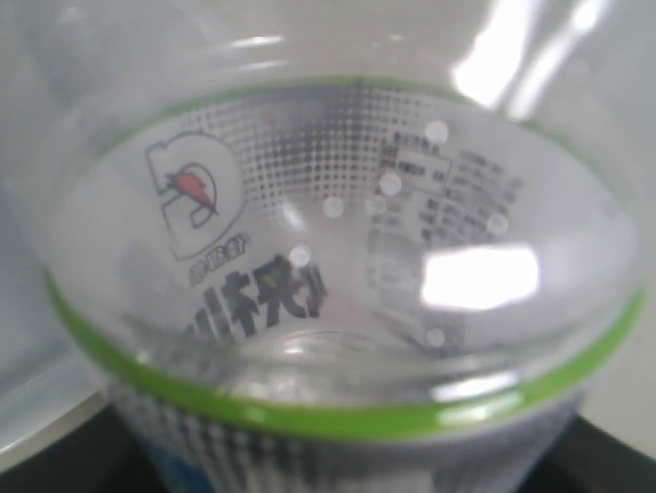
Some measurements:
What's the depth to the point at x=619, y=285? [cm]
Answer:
29
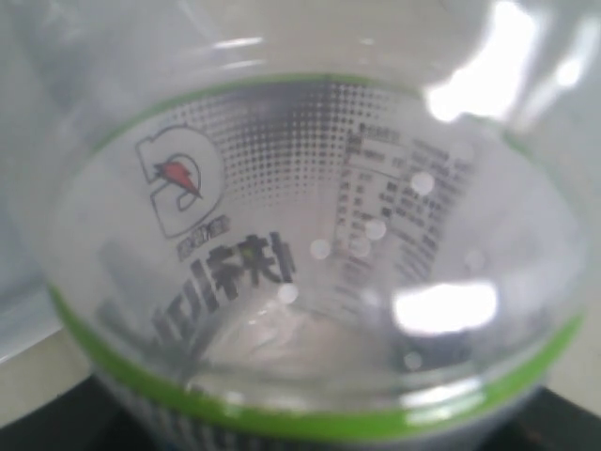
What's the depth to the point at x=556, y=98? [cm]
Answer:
36
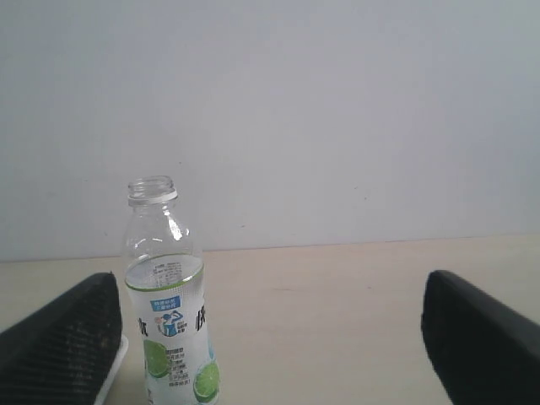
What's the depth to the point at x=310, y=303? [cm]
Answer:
54
